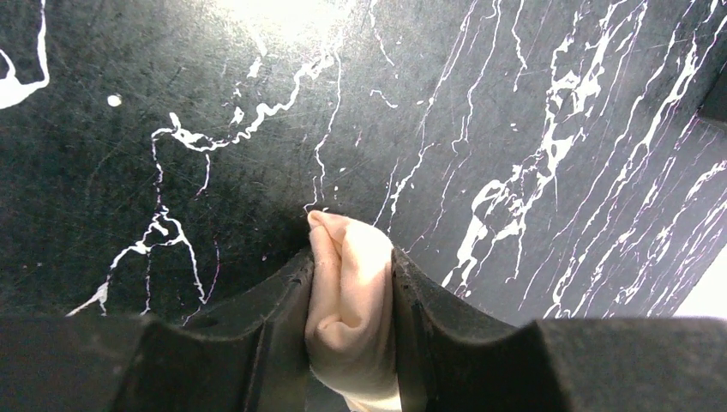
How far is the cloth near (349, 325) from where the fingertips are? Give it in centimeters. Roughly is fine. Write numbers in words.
four centimetres
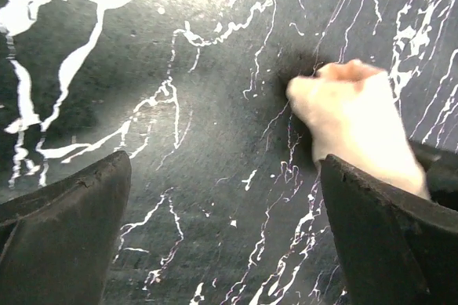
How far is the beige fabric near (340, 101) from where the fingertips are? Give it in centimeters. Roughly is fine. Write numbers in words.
eight centimetres
